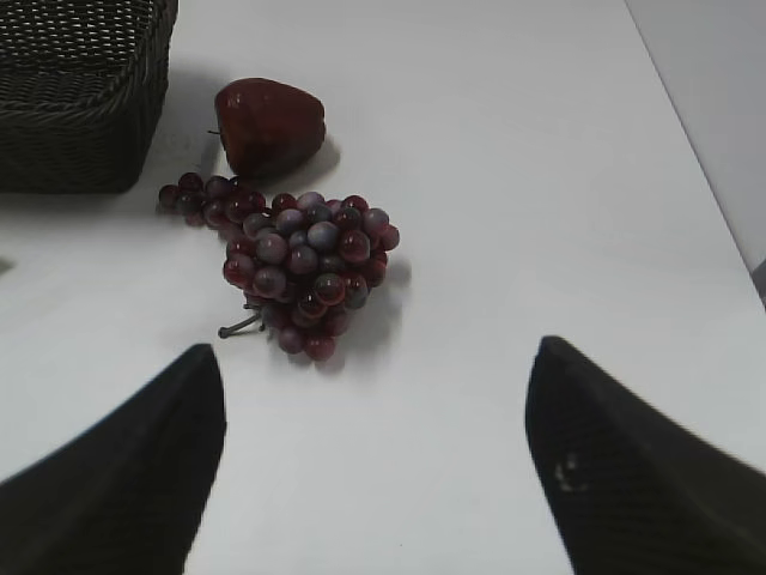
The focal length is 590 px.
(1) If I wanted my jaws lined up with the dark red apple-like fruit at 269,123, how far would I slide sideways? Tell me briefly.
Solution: 7.5 cm left, more or less.
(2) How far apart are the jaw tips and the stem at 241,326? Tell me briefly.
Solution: Around 28.2 cm, I'd say.
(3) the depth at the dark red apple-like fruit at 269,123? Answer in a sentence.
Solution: It's about 43.4 cm away.
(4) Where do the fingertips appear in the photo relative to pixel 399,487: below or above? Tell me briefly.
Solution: The fingertips appear above pixel 399,487 in the photo.
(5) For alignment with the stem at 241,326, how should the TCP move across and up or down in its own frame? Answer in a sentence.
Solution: Move 8.7 cm left and 12.3 cm down.
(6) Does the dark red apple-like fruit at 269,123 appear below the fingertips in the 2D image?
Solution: No.
